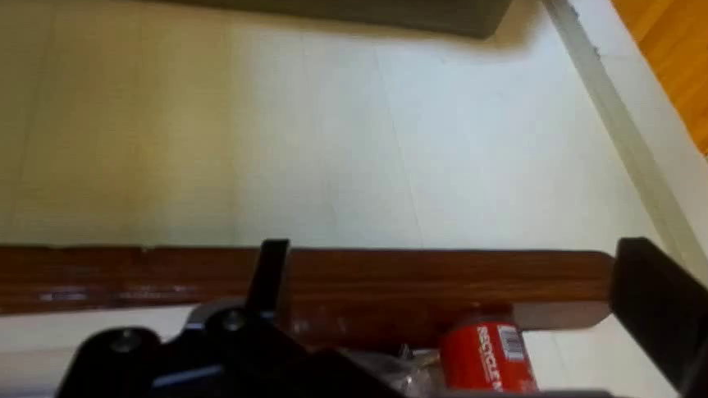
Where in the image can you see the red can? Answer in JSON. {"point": [486, 356]}
